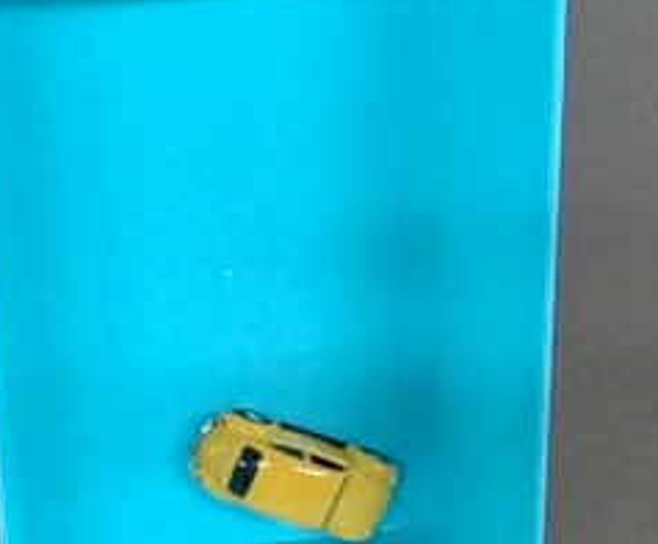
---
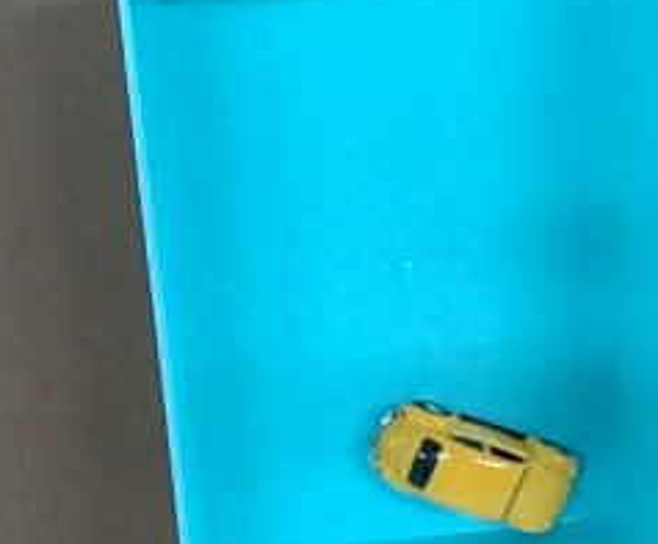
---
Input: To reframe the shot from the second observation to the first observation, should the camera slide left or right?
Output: right
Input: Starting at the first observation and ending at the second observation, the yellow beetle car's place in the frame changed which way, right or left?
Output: right
